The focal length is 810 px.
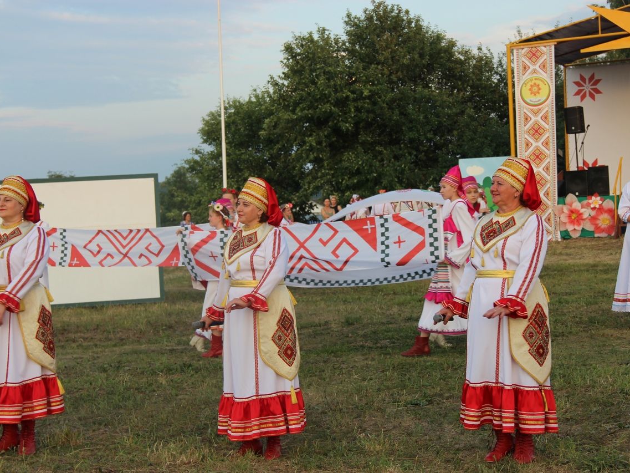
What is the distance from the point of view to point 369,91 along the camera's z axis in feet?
106

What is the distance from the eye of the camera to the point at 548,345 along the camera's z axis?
15.6 feet

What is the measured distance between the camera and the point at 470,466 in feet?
15.9

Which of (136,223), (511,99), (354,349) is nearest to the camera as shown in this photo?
(354,349)

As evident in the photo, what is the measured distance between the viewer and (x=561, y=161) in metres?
23.8

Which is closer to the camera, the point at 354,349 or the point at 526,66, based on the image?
the point at 354,349

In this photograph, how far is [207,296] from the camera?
9531 mm

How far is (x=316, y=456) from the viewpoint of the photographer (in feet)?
16.9

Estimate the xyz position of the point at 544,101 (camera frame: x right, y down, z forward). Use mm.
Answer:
(5747, -3387, 20123)

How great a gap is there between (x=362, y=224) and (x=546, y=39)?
13753 mm

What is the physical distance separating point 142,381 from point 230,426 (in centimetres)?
283

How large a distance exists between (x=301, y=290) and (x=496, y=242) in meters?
10.6

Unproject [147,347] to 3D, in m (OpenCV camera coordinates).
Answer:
(-2.03, 1.35, 9.81)

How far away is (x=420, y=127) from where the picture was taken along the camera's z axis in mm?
33078

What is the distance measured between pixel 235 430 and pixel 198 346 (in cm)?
447

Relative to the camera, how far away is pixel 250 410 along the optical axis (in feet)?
16.4

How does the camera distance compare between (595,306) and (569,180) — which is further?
(569,180)

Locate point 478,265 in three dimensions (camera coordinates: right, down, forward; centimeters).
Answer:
(98, 17, 482)

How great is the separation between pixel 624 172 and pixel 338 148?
13318mm

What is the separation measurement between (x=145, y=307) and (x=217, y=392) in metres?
6.57

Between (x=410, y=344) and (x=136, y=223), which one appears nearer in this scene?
(x=410, y=344)

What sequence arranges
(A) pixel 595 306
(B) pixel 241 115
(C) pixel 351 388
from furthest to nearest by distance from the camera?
(B) pixel 241 115
(A) pixel 595 306
(C) pixel 351 388

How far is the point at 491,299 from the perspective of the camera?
15.4 feet
